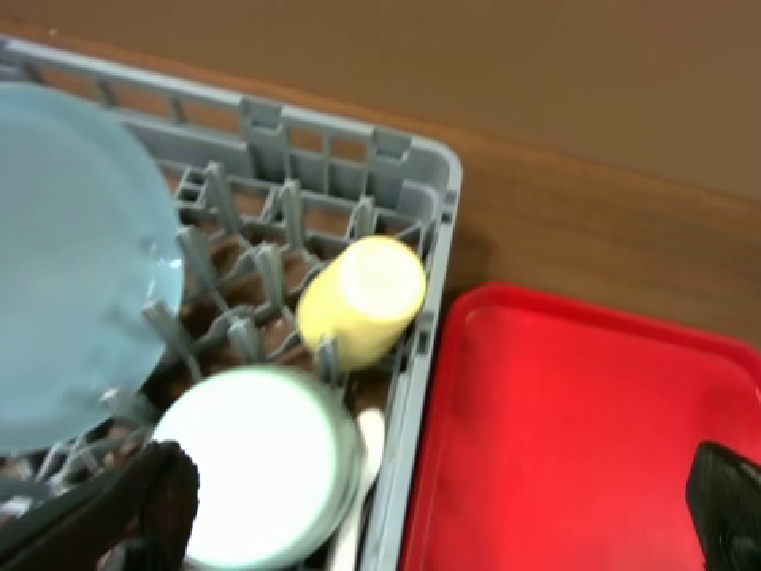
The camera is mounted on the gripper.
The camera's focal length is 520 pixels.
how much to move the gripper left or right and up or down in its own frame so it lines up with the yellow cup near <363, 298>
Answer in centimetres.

4.7 cm to the left, 6.8 cm down

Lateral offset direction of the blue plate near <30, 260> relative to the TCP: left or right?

left

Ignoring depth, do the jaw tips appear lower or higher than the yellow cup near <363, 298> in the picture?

lower

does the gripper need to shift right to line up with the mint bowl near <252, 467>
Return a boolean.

false

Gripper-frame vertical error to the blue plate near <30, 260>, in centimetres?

3.6 cm down

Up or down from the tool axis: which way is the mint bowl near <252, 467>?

down

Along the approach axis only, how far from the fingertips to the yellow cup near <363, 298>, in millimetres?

199 mm

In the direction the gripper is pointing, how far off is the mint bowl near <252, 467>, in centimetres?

12.5 cm

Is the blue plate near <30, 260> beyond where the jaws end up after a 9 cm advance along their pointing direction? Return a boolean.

true

